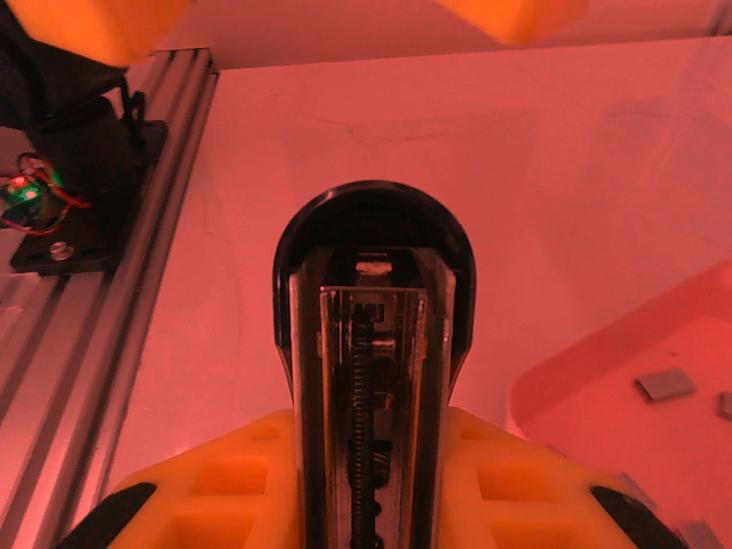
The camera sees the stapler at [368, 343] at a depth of 5.8 cm.
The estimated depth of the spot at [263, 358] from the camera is 25.0 cm.
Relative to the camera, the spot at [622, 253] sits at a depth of 30.2 cm.
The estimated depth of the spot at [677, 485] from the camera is 19.5 cm.
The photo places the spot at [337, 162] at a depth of 39.1 cm.
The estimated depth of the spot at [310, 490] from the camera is 6.3 cm.
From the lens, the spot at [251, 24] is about 57.4 cm away.
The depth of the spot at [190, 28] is 57.0 cm.
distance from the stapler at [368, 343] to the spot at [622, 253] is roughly 30.0 cm
